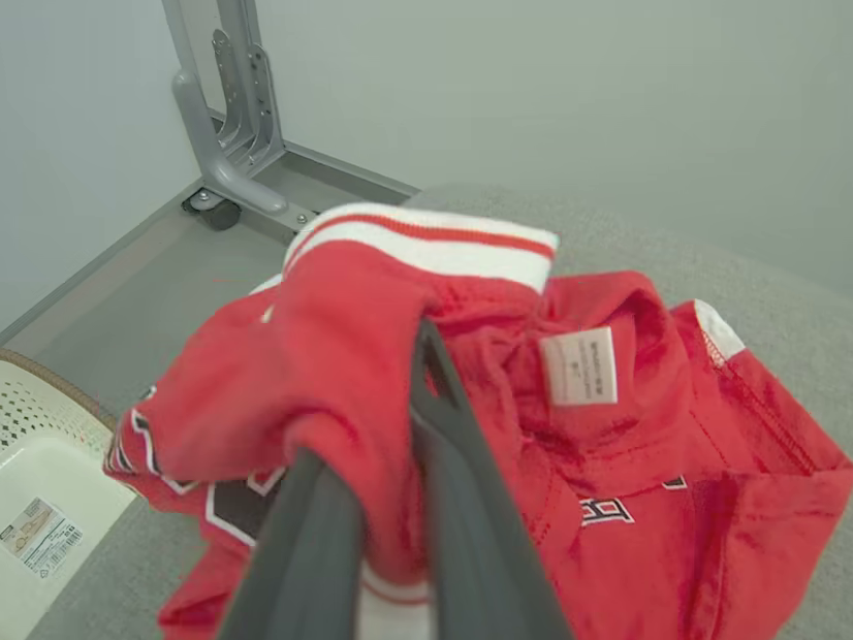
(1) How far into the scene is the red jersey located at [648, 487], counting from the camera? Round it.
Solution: 20 centimeters.
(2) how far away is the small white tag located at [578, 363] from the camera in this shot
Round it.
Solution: Looks like 19 centimeters.
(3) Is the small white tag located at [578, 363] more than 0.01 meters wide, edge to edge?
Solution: Yes
